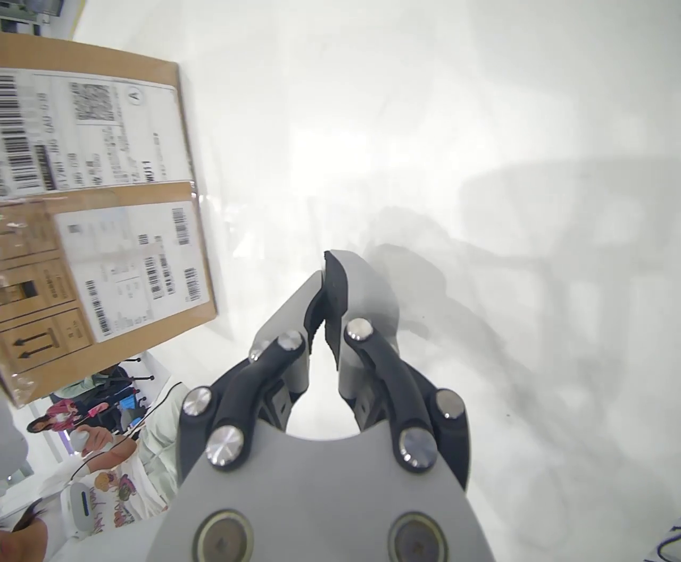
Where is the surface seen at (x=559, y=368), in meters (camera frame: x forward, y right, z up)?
(0.094, 0.093, -0.040)

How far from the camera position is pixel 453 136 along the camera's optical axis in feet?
0.317

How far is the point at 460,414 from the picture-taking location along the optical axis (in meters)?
0.065

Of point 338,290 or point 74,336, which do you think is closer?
point 338,290

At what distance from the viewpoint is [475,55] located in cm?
8.4

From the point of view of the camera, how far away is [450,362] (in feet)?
0.409

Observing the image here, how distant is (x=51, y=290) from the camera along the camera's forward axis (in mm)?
162

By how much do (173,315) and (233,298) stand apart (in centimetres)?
5.5

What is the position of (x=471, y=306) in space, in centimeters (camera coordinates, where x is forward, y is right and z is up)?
(11.1, 6.3, -1.7)

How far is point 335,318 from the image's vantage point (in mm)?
102

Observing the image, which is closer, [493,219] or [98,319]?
[493,219]

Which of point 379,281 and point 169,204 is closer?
point 379,281

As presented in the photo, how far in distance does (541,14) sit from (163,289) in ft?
0.921

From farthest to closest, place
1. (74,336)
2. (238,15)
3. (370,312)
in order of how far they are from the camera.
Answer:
(74,336), (238,15), (370,312)

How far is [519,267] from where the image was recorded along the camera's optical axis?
95 mm

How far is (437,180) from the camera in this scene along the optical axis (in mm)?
105

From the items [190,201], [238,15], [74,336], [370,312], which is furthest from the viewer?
[190,201]

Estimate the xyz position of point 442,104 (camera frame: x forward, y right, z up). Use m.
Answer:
(0.096, 0.045, 0.065)

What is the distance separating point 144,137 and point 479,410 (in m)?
0.283

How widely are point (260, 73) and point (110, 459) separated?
1.191m

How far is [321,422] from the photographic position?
213 mm

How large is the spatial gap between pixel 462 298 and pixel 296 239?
0.106m

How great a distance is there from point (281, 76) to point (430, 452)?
0.587 feet
